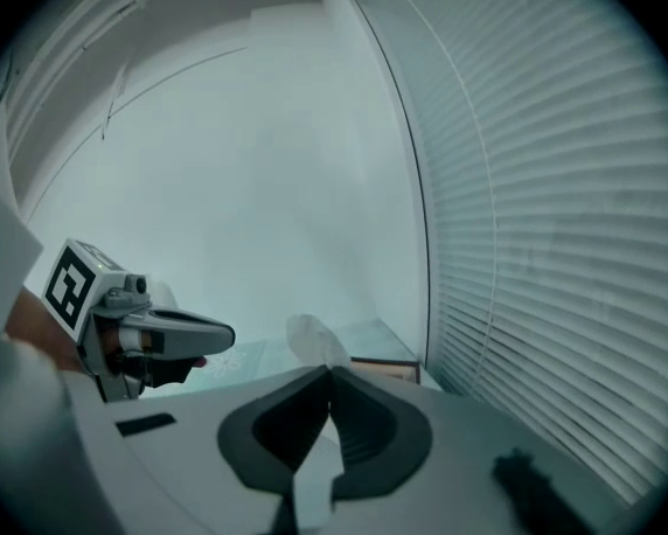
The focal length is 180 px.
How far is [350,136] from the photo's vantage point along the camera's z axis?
1.966ft

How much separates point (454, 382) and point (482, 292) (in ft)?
0.81

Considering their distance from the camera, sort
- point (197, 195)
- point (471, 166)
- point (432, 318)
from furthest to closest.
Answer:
1. point (197, 195)
2. point (432, 318)
3. point (471, 166)

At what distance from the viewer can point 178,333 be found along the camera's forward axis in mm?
116

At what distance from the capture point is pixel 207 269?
0.59 meters

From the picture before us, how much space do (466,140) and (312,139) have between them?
537 millimetres

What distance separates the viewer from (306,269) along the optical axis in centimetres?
64.5

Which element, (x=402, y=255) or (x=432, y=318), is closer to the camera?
(x=432, y=318)

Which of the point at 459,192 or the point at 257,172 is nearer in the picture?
the point at 459,192

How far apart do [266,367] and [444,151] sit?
718 mm

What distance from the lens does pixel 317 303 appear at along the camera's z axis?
2.196ft

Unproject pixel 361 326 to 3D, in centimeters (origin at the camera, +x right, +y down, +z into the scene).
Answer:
(10.8, 23.1, 66.5)

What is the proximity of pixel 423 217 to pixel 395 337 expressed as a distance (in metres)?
0.40

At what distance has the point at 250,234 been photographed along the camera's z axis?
0.60 meters

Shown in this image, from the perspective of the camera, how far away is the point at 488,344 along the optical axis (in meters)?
0.24

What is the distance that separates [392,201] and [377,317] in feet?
1.51

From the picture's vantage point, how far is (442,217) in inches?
13.28

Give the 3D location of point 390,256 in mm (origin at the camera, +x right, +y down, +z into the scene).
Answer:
(179, -36, 545)

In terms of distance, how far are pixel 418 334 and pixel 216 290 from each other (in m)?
0.71

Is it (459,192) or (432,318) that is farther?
(432,318)

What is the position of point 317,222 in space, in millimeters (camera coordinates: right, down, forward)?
(-61, -163, 628)

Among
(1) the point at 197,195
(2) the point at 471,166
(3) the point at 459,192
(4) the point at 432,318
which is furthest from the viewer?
(1) the point at 197,195

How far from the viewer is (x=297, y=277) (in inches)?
25.35
